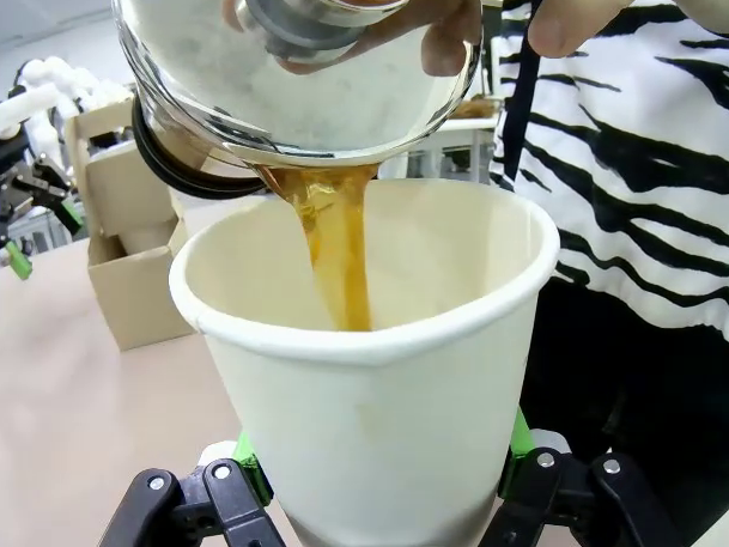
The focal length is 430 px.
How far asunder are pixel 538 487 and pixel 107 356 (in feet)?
1.32

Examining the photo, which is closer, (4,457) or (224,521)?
(224,521)

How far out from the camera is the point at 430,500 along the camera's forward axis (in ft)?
0.26

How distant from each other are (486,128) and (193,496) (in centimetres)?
174.5

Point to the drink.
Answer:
(340, 248)

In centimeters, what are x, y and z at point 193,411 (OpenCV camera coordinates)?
(-12.6, 10.1, 29.4)

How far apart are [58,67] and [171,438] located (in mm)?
2066

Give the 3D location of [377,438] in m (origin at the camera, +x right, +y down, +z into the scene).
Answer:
(0.002, 0.027, 0.068)

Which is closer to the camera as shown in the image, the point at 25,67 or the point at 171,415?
the point at 171,415

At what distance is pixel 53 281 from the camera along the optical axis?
1.784 feet

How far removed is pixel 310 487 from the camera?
79mm

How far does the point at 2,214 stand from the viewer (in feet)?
1.04

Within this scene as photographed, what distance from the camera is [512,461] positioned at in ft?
0.33

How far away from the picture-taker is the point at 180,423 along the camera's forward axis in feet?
0.93

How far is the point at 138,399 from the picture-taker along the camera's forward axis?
1.008 ft

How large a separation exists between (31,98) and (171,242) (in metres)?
0.20

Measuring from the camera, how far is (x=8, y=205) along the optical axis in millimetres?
328

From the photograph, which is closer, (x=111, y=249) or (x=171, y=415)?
(x=171, y=415)
